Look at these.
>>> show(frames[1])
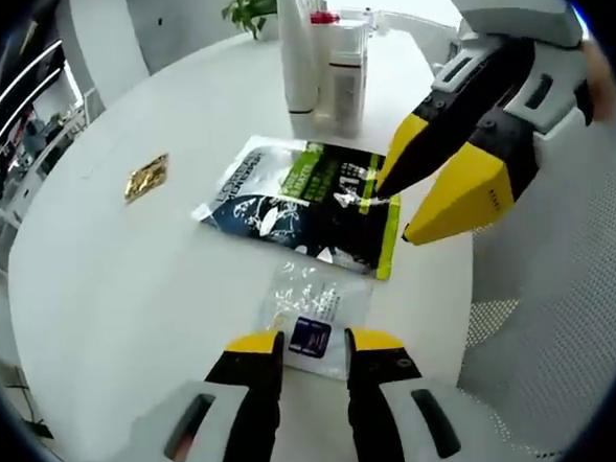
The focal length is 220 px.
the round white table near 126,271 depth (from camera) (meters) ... 0.150
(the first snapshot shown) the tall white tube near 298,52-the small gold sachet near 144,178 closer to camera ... tall white tube
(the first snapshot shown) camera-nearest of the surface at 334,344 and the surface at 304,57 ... surface at 334,344
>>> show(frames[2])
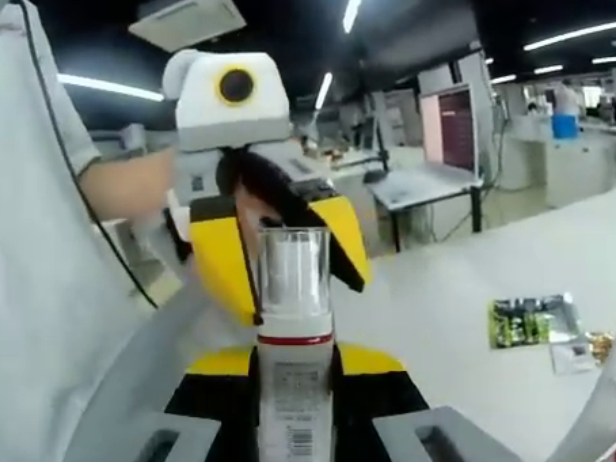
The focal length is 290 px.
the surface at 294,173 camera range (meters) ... 0.162
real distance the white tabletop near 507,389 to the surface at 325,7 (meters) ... 3.341
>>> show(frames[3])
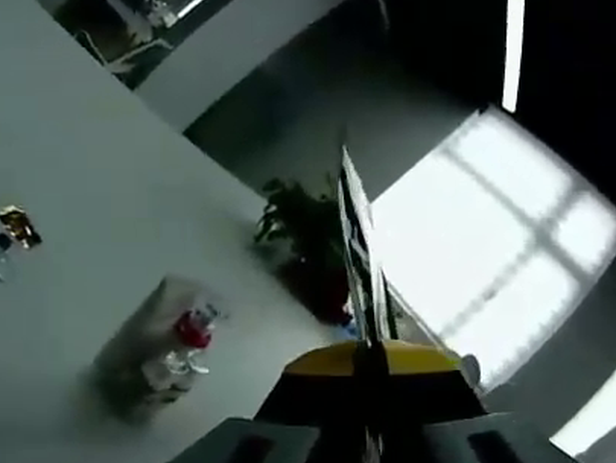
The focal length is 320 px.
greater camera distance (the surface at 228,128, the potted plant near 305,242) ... surface at 228,128
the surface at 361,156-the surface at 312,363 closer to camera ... surface at 312,363
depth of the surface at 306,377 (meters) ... 0.089
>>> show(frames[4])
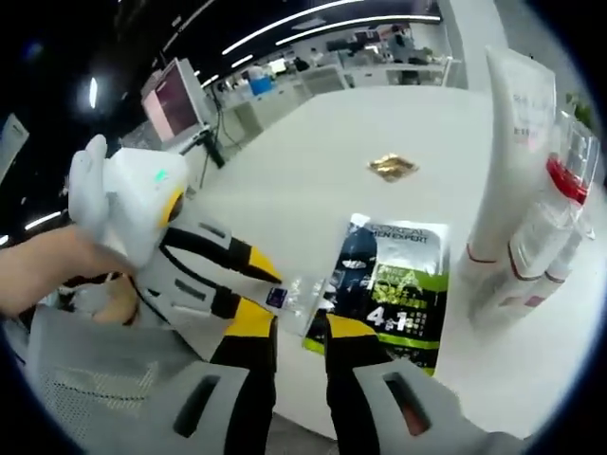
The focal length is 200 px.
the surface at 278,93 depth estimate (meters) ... 2.145
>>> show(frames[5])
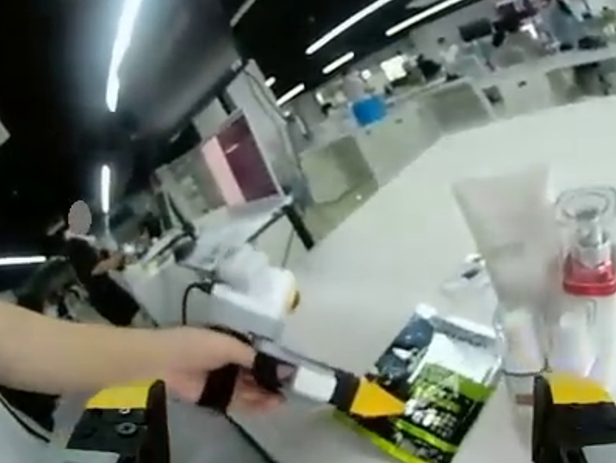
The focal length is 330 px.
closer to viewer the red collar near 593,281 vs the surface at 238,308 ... red collar near 593,281
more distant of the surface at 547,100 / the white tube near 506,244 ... surface at 547,100
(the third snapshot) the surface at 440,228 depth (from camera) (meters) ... 2.382
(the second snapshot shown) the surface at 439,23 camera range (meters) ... 0.469
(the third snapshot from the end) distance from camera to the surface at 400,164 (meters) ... 2.640
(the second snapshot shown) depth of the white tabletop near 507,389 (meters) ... 0.238
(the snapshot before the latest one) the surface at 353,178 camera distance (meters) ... 0.301
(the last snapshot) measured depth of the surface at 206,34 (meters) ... 0.565
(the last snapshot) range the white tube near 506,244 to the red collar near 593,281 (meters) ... 0.060
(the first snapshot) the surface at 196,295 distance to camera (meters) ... 0.139
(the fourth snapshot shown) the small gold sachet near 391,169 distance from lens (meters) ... 0.286
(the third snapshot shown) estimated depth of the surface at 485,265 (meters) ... 2.135
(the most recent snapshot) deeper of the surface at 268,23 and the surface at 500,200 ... surface at 268,23
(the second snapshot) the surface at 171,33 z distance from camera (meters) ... 2.215
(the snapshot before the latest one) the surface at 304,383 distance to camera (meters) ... 0.133
